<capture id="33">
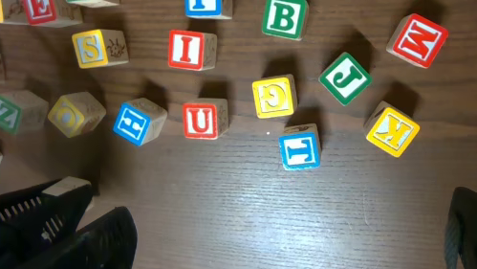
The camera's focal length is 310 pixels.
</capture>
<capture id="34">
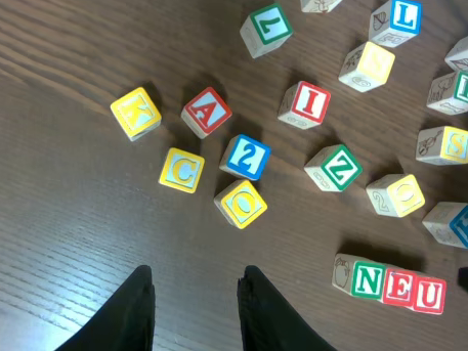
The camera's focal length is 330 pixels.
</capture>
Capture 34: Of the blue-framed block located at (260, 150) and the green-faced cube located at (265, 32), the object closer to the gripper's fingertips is the blue-framed block.
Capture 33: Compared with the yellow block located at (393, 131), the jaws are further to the left in the image.
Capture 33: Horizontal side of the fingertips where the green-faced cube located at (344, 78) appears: right
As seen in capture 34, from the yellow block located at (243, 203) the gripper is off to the left.
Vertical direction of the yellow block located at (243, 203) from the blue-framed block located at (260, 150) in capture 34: down
